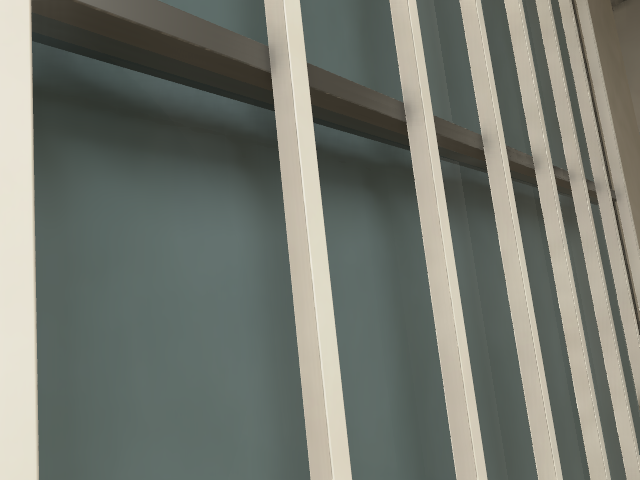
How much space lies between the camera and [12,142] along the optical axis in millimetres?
256

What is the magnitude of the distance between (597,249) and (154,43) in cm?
108.7

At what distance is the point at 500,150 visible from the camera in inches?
30.27

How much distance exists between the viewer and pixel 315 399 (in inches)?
15.61

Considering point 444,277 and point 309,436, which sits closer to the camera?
point 309,436

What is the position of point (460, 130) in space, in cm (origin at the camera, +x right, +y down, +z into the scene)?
(23.1, -18.0, 73.8)

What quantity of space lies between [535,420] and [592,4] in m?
2.52

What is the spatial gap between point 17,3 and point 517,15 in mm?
1012

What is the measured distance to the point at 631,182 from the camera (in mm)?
2275

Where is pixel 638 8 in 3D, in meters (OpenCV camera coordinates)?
(2.029, -1.475, 2.867)

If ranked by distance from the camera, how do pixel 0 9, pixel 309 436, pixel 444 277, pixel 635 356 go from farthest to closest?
pixel 635 356, pixel 444 277, pixel 309 436, pixel 0 9

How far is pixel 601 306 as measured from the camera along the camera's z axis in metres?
1.07

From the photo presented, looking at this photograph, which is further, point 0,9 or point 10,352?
point 0,9

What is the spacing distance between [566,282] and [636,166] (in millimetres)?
2036

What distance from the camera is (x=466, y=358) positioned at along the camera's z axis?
566mm

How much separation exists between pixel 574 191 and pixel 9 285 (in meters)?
1.19

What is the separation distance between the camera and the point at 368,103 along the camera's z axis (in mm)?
566

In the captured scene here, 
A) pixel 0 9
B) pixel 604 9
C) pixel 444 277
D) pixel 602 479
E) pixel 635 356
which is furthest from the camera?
pixel 604 9

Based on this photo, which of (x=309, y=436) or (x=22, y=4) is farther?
(x=309, y=436)

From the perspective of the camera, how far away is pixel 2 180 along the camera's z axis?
250 millimetres

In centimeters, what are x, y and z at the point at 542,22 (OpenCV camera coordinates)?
(58.4, -57.1, 118.2)

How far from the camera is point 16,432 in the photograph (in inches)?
9.23

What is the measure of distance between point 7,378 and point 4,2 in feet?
0.71
